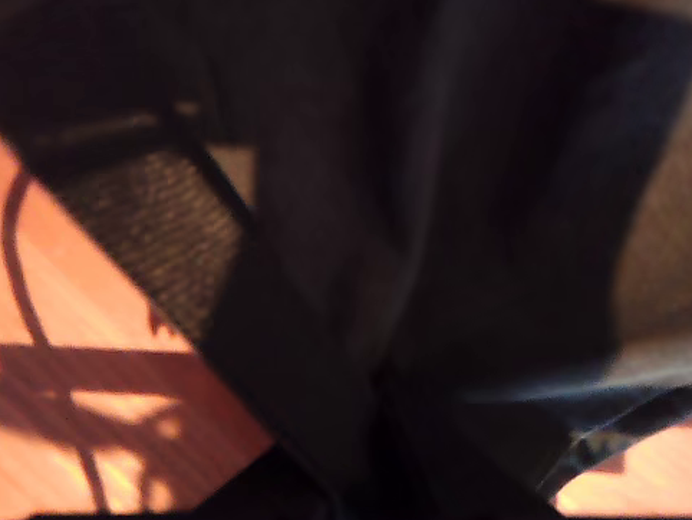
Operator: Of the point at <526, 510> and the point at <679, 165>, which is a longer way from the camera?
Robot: Looks like the point at <679, 165>.
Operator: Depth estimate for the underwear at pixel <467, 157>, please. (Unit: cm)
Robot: 14.2 cm, roughly.
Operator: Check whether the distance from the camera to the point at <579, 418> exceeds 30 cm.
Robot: No.
